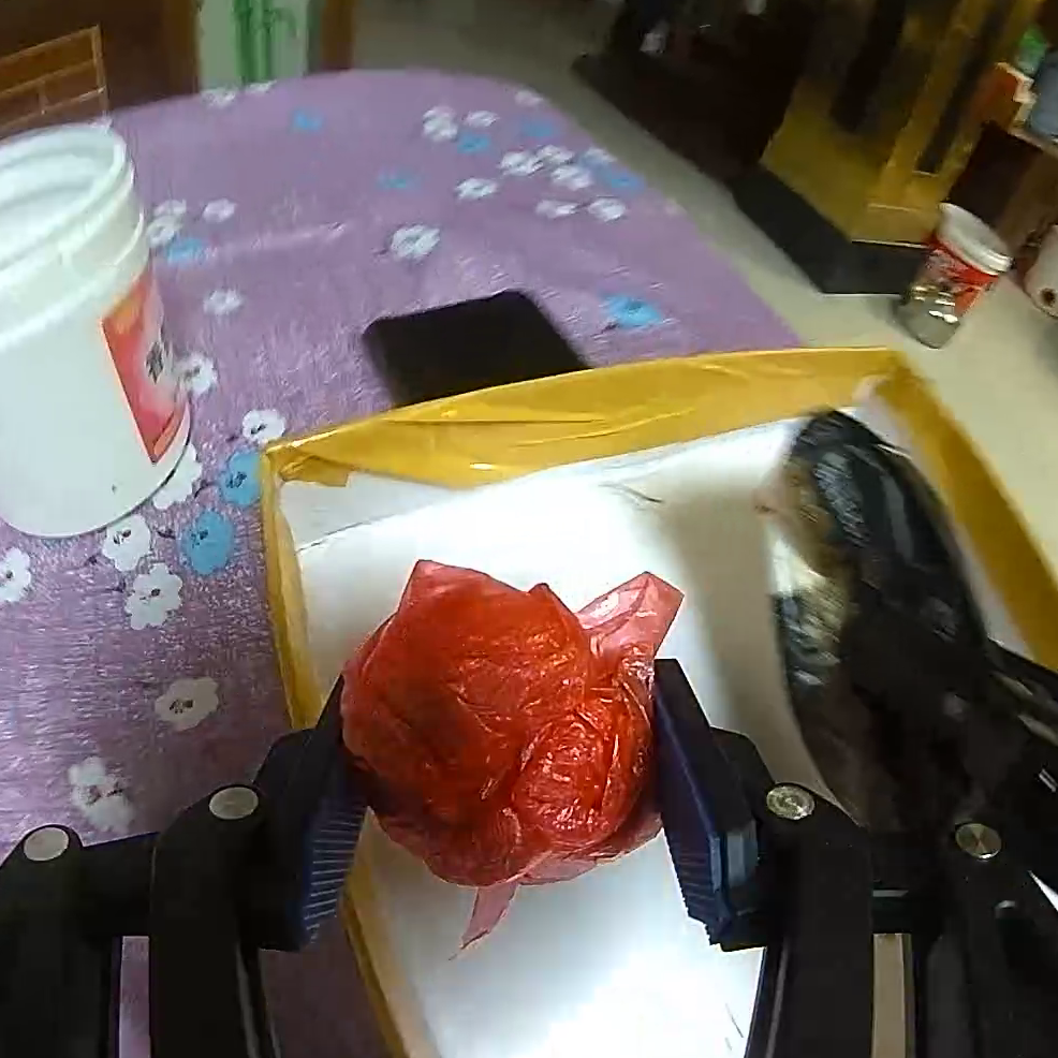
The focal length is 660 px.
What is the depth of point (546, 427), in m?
0.186
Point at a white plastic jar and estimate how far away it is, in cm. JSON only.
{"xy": [29, 339], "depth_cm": 12.5}
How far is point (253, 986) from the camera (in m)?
0.048
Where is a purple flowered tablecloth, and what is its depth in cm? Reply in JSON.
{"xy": [351, 210], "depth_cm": 30.9}
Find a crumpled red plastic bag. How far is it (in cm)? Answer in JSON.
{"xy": [507, 736], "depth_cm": 8.7}
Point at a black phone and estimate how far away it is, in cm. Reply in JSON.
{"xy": [474, 344], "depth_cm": 25.0}
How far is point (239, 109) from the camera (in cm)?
36.1
